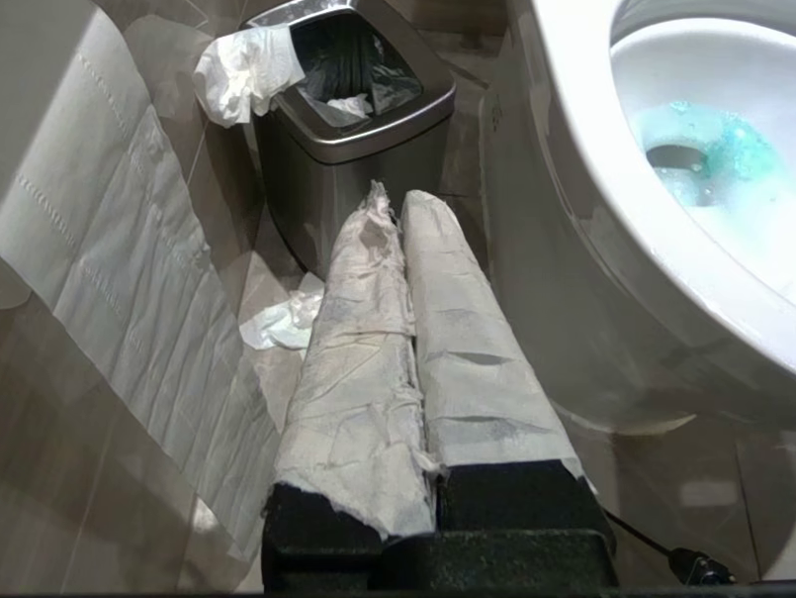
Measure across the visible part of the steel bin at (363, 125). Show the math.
Real span ~ 21.6 cm
Edges: (257, 142), (452, 112)
Span in the image = sqrt((452 - 257)**2 + (142 - 112)**2) = 197 px
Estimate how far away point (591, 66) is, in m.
0.493
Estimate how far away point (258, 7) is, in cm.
82.3
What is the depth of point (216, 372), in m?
0.412
